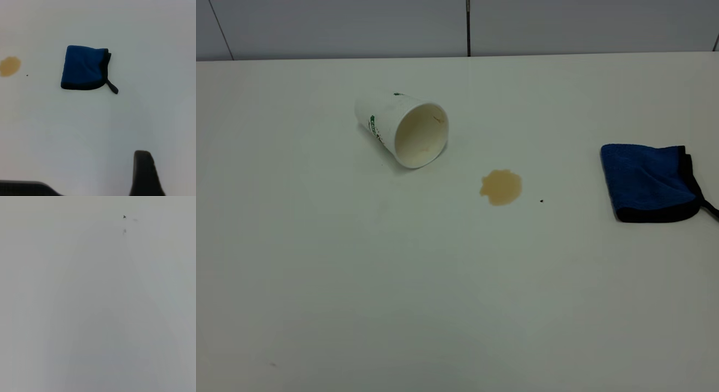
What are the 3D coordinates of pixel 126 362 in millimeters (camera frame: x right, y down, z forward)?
(32, 76, 506)

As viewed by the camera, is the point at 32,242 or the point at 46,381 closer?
the point at 46,381

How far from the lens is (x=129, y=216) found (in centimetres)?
58.8

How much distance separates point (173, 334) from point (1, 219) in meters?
0.27

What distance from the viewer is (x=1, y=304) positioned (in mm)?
562

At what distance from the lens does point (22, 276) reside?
0.57 metres

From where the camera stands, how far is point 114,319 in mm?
530

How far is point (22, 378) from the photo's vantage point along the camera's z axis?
1.699ft

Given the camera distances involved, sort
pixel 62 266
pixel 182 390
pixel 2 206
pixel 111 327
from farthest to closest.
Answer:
pixel 2 206, pixel 62 266, pixel 111 327, pixel 182 390

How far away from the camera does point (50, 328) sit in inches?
21.20

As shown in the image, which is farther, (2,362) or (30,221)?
(30,221)

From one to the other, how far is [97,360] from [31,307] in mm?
104

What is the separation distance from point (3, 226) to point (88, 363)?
22.1cm

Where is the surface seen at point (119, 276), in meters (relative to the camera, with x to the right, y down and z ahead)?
(0.025, -0.021, 0.554)

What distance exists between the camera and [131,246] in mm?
569

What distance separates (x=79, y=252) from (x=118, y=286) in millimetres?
70

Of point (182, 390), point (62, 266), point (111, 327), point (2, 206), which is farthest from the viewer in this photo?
point (2, 206)

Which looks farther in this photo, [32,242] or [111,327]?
[32,242]

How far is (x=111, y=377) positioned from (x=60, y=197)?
25.6 centimetres

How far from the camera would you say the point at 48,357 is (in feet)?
1.72

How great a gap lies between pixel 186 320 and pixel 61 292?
0.501 feet

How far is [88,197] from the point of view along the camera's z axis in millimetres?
611

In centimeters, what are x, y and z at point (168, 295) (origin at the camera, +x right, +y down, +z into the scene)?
(8.2, 0.1, 53.3)
